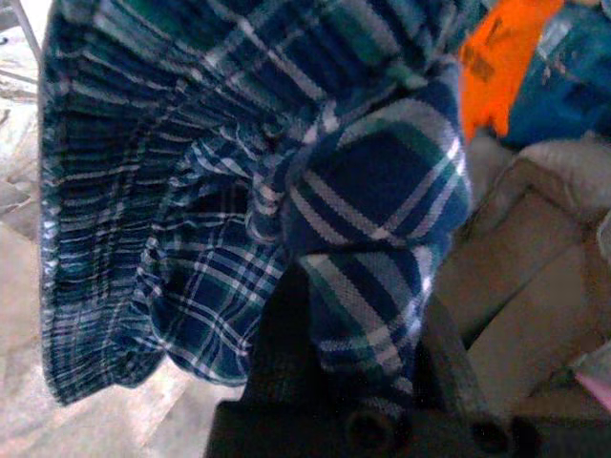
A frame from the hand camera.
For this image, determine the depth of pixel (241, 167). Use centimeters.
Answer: Around 10.7 centimeters.
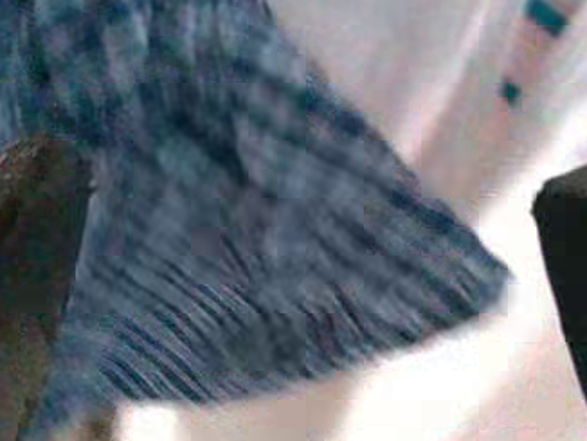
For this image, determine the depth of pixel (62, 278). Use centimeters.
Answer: Around 9.3 centimeters.
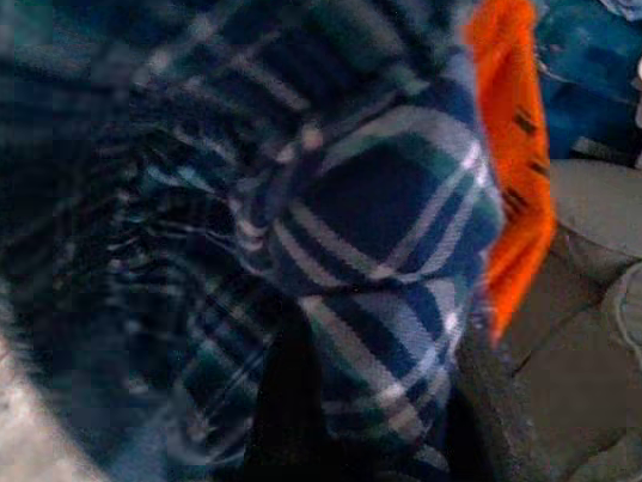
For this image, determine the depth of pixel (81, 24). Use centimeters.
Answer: Around 8.1 centimeters.
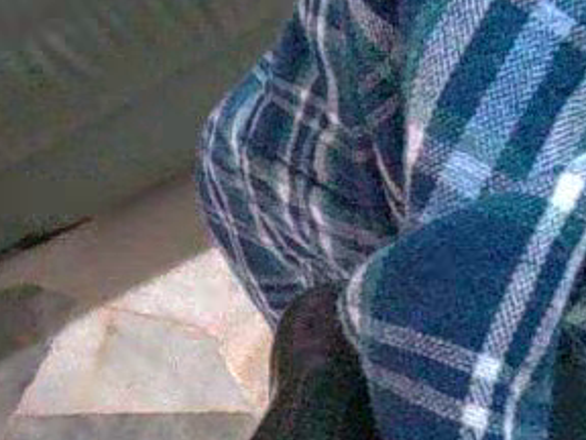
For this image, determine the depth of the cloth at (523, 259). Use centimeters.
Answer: Around 6.0 centimeters.
